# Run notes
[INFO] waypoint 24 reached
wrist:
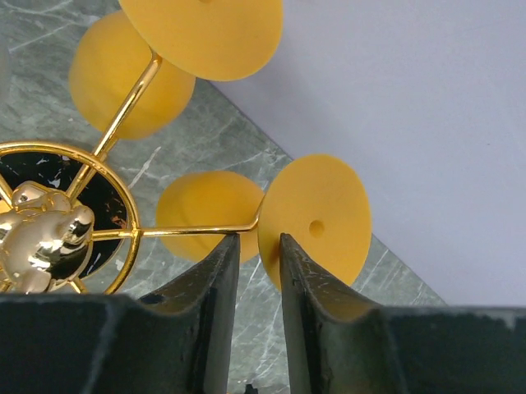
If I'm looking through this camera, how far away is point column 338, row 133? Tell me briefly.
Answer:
It's 16.3 in away.
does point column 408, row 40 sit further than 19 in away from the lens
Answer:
no
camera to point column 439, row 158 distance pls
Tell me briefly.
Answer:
14.0 in, roughly.
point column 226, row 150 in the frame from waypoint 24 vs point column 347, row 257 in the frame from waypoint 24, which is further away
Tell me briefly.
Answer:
Point column 226, row 150 in the frame from waypoint 24, it's more distant.
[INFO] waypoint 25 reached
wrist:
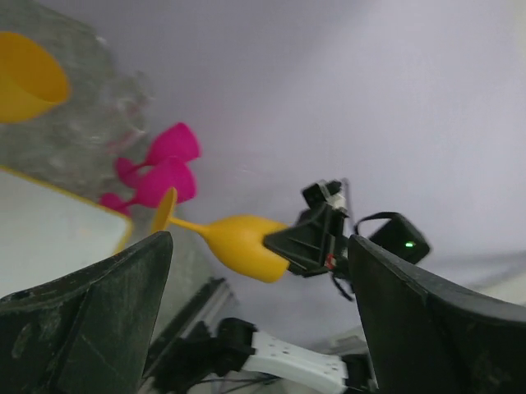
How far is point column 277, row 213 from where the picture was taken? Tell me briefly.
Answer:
Depth: 32.8 in.
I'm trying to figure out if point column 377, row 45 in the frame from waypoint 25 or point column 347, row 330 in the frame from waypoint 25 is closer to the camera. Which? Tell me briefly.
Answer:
Point column 377, row 45 in the frame from waypoint 25 is the nearer one.
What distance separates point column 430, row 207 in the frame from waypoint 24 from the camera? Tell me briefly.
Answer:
17.8 in or so.
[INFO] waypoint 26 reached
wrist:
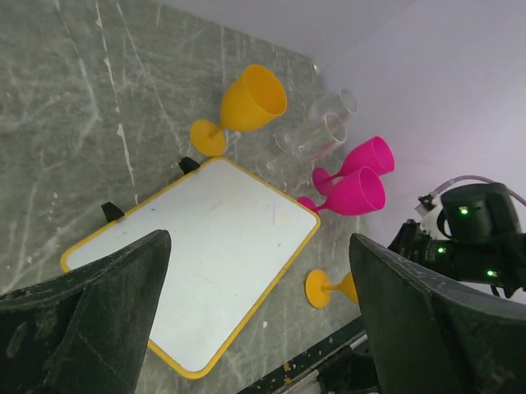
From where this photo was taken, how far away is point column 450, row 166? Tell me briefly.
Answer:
It's about 29.0 in away.
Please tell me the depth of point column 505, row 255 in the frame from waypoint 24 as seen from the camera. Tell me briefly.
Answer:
Roughly 17.9 in from the viewpoint.
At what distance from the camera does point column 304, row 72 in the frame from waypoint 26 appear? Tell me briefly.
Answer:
Looks like 35.0 in.
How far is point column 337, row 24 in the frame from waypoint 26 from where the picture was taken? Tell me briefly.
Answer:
Depth: 31.6 in.
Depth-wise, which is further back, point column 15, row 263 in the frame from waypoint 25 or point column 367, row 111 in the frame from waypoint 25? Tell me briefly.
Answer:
I think point column 367, row 111 in the frame from waypoint 25.
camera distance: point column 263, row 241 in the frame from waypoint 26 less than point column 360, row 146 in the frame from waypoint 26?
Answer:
yes
